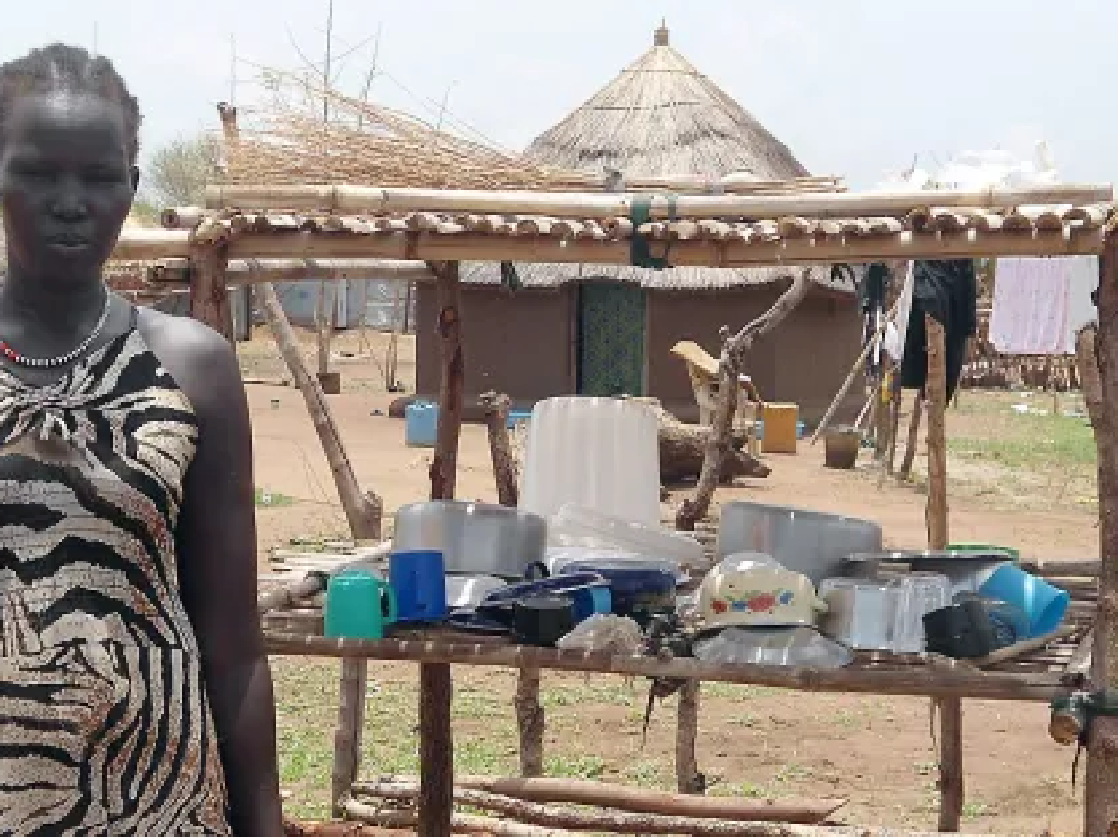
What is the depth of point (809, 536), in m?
4.309
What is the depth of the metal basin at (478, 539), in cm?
432.8
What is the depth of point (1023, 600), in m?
4.137
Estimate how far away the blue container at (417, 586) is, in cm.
394.3
